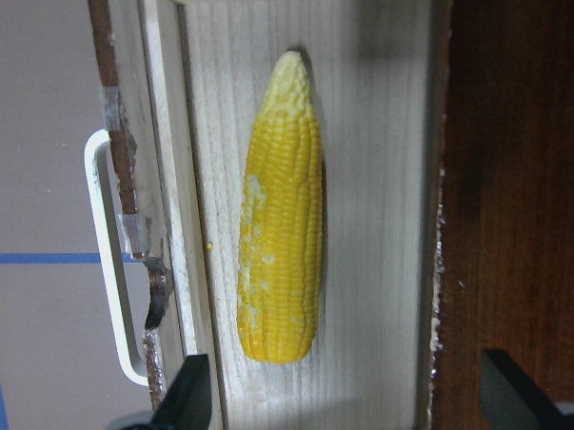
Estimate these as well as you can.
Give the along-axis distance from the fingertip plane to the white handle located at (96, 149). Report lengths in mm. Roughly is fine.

Approximately 100 mm

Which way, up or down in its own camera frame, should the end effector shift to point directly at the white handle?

Up

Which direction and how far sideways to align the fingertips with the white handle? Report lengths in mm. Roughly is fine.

Left: 133 mm

